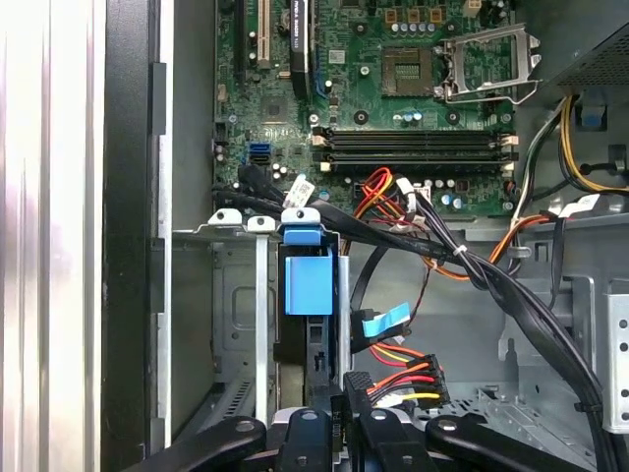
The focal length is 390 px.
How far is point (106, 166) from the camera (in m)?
0.161
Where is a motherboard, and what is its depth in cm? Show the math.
Location: (330, 90)
Edges: (215, 109), (512, 109)
Apparent span = 512 - 215 = 297 px
Actual span ≈ 24.3 cm
Distance from the camera = focal length × actual span / apparent span = 390 × 24.3 / 297 = 31.9 cm
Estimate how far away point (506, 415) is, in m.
0.284
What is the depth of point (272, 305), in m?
0.181
